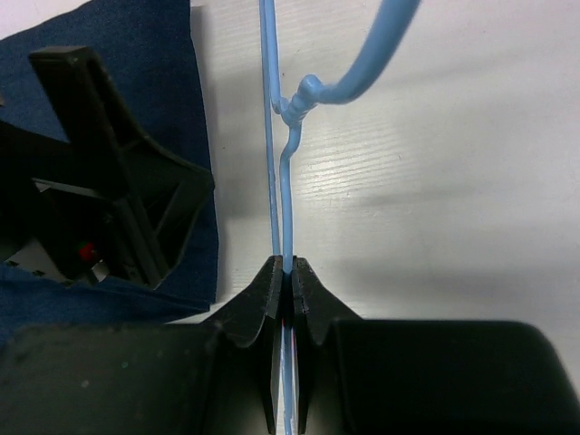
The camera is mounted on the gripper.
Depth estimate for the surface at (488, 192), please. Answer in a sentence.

The distance from the camera to the surface at (488, 192) is 20.0cm.

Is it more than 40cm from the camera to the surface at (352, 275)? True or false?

False

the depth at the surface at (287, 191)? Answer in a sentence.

The distance from the camera to the surface at (287, 191) comes out to 23.0cm.

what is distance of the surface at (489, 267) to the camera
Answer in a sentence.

The surface at (489, 267) is at a depth of 20.0cm.

